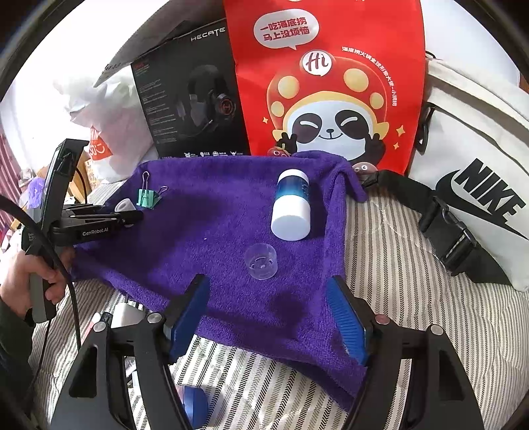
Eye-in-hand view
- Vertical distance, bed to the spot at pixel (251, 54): 17 centimeters
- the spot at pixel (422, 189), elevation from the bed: 3 centimeters
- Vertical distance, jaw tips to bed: 4 centimeters
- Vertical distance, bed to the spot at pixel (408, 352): 7 centimeters
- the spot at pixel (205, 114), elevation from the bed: 9 centimeters
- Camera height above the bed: 16 centimeters
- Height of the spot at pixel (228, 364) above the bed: 0 centimeters
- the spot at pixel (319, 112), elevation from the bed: 9 centimeters
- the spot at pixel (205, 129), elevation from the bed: 7 centimeters
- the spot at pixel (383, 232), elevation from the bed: 0 centimeters
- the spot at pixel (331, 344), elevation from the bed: 4 centimeters
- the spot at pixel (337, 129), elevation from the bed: 7 centimeters
